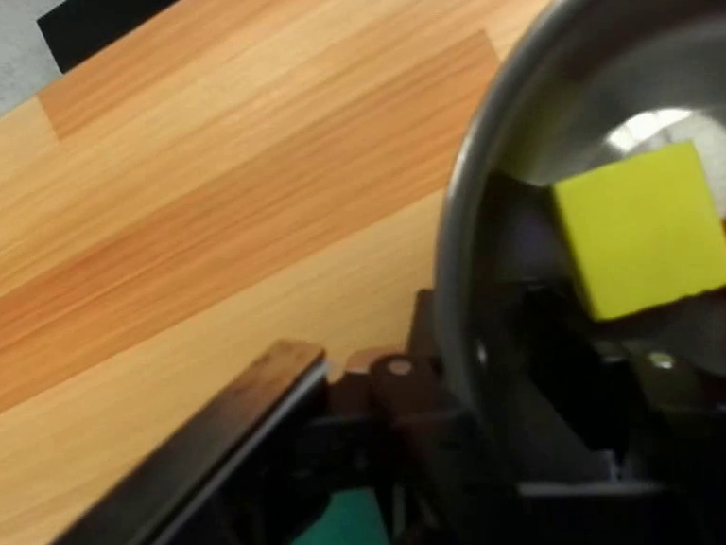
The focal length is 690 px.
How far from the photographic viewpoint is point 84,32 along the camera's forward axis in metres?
0.774

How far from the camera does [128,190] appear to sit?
0.665 feet

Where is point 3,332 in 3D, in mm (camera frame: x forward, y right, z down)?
(217, -110, 18)

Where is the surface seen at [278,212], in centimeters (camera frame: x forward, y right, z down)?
(19.4, -2.3, -1.7)

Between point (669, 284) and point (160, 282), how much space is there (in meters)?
0.137

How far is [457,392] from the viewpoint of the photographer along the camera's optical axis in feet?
0.397

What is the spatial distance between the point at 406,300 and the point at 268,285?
39mm

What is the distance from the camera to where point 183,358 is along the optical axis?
0.205 m

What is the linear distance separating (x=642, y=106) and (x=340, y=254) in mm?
86

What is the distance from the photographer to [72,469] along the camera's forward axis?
8.57 inches

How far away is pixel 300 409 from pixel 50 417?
0.140m

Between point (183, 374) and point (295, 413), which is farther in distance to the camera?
point (183, 374)

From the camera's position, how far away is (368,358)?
127 mm

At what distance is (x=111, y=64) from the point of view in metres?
0.199

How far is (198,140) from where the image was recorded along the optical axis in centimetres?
19.6

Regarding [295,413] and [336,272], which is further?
[336,272]

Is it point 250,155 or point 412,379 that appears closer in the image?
point 412,379

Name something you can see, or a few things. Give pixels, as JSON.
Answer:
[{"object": "yellow cube", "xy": [645, 231]}]
